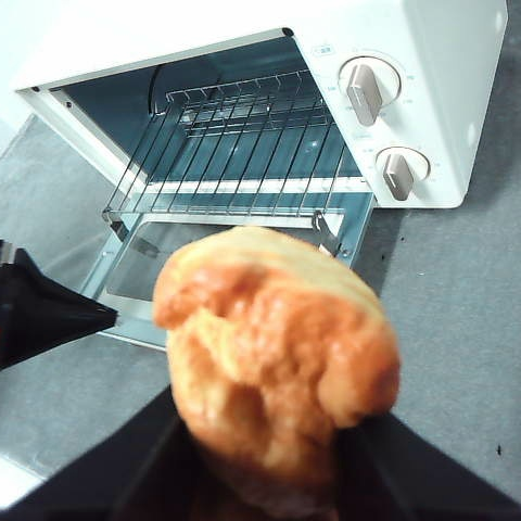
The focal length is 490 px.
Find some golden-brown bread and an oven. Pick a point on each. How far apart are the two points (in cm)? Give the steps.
Golden-brown bread: pixel (274, 346), depth ≈ 7.9 cm
Oven: pixel (424, 43), depth ≈ 26.5 cm
Difference in the image plane ≈ 15.6 cm
Depth difference = 26.5 − 7.9 = 18.6 cm
Distance = √(difference in the image plane² + depth difference²) = √(15.6² + 18.6²) = 24.3 cm
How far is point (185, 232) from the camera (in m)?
0.544
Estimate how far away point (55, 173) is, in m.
0.761
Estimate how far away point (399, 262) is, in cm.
39.5
